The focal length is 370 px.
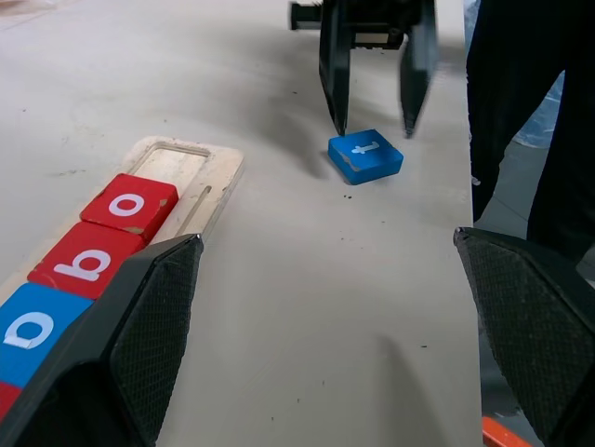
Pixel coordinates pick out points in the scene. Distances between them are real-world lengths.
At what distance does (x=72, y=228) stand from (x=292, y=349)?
107 millimetres

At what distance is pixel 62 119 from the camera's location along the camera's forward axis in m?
0.215

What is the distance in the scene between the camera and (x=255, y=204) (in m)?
0.173

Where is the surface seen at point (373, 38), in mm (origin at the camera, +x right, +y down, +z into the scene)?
(42, -104, 200)

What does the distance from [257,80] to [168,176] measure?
0.117 m

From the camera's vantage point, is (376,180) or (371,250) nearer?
(371,250)

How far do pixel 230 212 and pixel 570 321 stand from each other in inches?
5.27

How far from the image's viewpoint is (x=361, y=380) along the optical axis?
0.386 ft

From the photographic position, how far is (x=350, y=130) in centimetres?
22.2

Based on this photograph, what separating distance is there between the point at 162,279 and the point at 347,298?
8.1cm

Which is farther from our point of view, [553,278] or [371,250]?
[371,250]

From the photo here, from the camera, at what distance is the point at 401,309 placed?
0.137m

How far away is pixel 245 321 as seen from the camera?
0.129 metres

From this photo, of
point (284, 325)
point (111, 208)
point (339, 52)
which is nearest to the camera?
point (284, 325)

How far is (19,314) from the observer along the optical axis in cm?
11.5

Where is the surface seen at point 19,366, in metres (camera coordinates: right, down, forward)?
(-0.080, 0.040, 0.104)

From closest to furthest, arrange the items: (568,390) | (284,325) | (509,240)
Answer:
(568,390)
(509,240)
(284,325)

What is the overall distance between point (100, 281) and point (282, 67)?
0.212m

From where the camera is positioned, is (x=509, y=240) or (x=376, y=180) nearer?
(x=509, y=240)

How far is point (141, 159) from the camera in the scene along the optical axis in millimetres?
190

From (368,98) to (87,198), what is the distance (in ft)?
0.604

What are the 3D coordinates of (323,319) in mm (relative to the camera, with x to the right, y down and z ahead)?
(9, 34, 132)

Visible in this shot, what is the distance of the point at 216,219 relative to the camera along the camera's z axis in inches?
6.42
